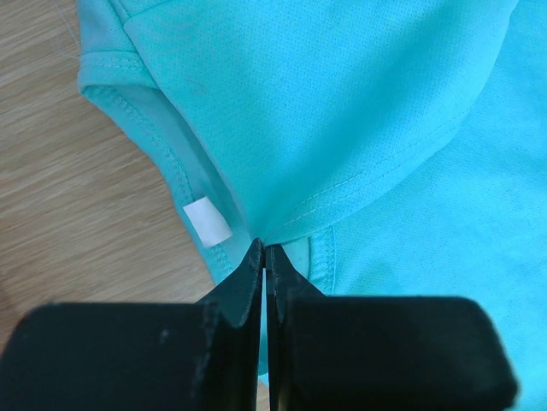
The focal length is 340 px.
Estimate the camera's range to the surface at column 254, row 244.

It's 0.143 m away.

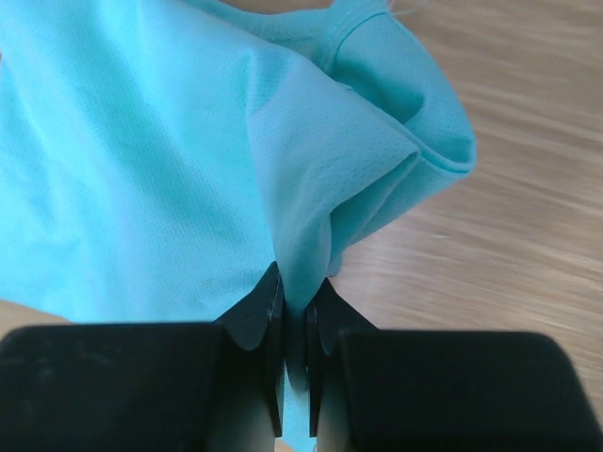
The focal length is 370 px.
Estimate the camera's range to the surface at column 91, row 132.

It's 0.172 m away.

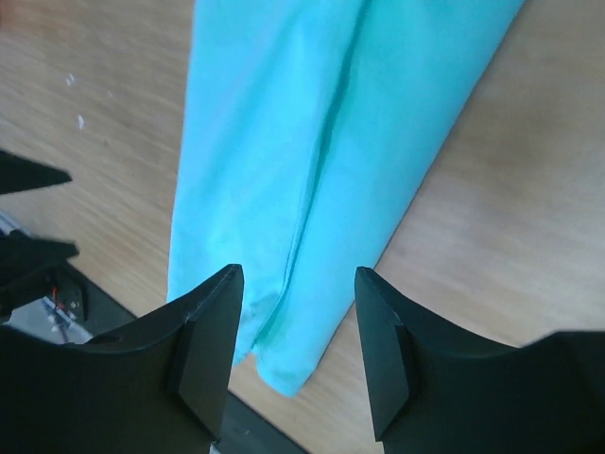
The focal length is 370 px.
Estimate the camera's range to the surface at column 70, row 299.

It's 0.540 m away.

